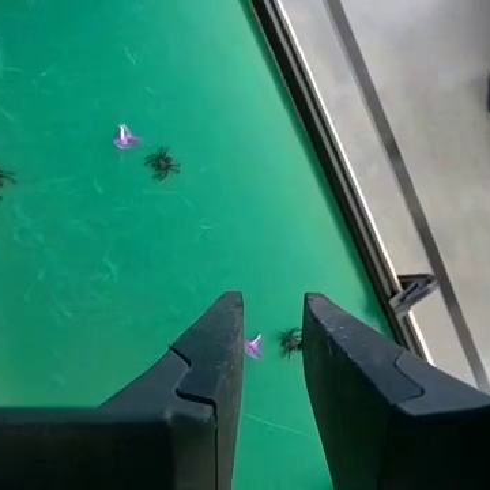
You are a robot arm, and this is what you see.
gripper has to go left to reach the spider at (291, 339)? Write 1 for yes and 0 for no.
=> 0
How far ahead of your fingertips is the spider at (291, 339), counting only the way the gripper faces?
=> The spider at (291, 339): 0.294 metres.
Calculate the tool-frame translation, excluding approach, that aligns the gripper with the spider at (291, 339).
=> The gripper should go 0.041 metres right and 0.195 metres down.
